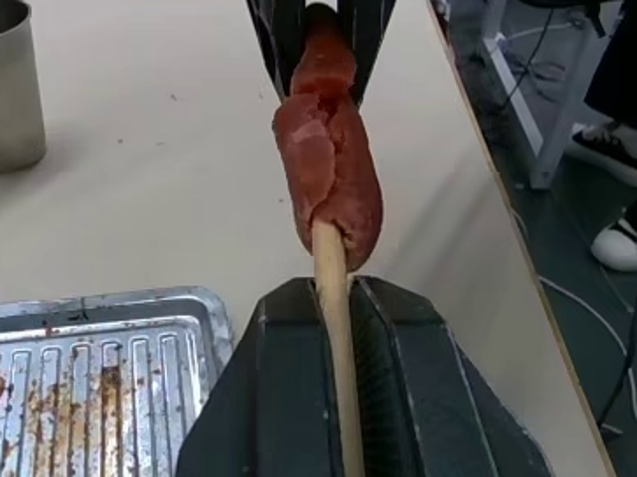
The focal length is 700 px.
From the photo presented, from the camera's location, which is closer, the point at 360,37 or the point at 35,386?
the point at 360,37

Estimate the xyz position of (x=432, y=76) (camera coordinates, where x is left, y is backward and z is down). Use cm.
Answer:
(-8.0, -50.2, -11.6)

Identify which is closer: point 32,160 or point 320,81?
point 320,81

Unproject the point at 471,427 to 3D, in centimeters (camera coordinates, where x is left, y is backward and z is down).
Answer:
(-1.4, -6.6, 1.8)

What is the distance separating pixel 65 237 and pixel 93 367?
95 mm

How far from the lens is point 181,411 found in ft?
0.87

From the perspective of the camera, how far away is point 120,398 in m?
0.27

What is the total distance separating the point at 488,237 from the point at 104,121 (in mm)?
247

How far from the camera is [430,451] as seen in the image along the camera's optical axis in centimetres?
6.2

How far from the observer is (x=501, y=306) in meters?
0.32

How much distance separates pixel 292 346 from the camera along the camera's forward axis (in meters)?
0.07

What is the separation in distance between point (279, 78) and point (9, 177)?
287mm

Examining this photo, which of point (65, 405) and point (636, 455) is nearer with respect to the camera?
point (65, 405)

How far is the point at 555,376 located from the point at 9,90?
308 mm

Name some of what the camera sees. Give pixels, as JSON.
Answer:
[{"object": "wooden skewer", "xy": [339, 363]}]

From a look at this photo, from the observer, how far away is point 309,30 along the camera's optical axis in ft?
0.50

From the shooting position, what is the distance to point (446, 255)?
0.35 meters

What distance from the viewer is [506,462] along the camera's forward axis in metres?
0.06
